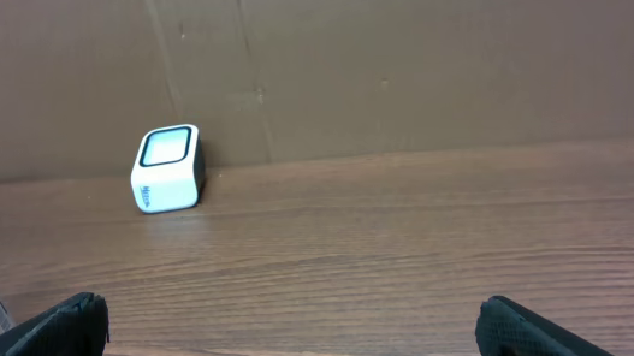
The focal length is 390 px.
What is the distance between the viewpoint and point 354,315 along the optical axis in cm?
34.0

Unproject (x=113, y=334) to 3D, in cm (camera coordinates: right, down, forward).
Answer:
(-18.8, 14.5, 35.0)

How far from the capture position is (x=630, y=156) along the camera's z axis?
20.83 inches

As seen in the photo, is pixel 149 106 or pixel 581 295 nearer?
pixel 581 295

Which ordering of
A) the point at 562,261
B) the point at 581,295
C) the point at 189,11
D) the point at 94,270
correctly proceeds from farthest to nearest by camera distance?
the point at 189,11, the point at 94,270, the point at 562,261, the point at 581,295

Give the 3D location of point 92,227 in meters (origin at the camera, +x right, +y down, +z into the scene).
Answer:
(-0.320, 0.071, 0.536)

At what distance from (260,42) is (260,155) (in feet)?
0.61

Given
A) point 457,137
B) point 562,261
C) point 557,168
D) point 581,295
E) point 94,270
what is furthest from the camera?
point 457,137

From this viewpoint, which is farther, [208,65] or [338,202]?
[208,65]

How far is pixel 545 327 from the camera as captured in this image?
2.99 inches

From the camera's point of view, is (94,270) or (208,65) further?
(208,65)

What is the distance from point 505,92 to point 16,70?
797 millimetres

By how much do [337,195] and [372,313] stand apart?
21.3 centimetres

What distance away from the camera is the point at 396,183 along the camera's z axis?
1.783ft

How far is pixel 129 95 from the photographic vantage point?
2.088 ft

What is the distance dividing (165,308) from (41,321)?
1.090 feet

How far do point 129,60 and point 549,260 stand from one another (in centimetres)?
62.9

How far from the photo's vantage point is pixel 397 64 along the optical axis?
1.882 feet

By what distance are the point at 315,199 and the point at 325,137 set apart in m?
0.14

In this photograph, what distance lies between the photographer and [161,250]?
0.47 meters

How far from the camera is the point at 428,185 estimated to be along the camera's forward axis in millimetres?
525

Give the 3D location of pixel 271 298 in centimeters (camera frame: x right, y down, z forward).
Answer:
(-4.4, 11.4, 36.9)

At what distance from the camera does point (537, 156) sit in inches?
22.12
